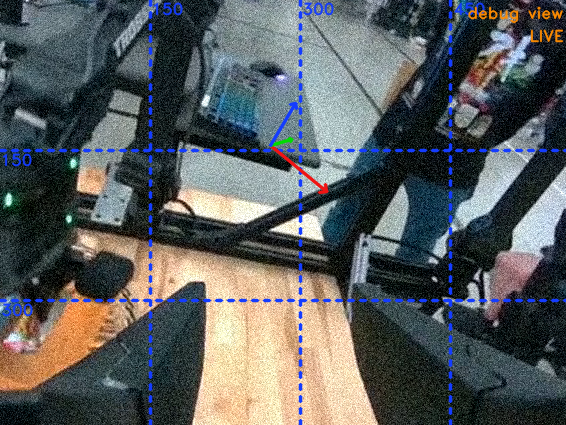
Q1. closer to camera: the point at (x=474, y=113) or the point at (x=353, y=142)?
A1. The point at (x=474, y=113)

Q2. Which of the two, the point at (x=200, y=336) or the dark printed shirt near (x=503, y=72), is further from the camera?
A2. The dark printed shirt near (x=503, y=72)

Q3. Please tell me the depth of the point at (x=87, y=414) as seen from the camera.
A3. About 1.5 inches

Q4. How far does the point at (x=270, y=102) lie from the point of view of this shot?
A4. About 47.7 inches

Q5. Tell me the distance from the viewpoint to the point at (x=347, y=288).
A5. About 30.5 inches

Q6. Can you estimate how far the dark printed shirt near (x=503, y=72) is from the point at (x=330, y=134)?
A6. About 89.5 inches

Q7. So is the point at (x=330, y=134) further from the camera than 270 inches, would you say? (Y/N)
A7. N

